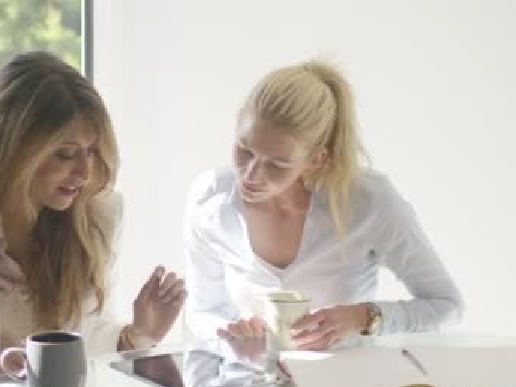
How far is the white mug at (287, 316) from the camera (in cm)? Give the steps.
Edge pixels: (285, 290), (285, 350)
Physical size ≈ 10.3 cm
Size in pixels = 350 - 290 = 60 px
Focal length ≈ 900 px
Depth = focal length * physical size / size in pixels = 900 * 10.3 / 60 = 154.5 cm
